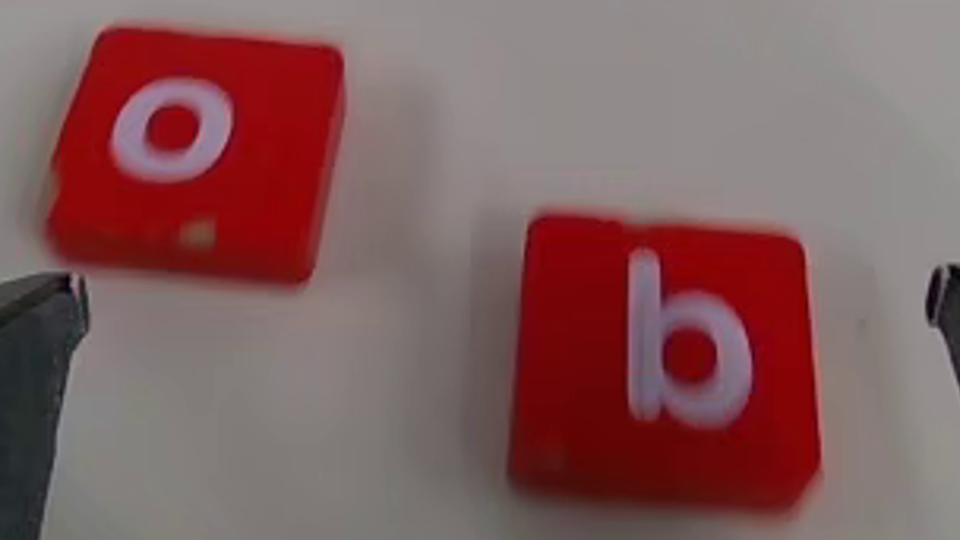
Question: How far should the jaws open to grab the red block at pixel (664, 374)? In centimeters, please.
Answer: ~3.1 centimeters.

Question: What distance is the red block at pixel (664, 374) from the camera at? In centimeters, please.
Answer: ~13.3 centimeters.

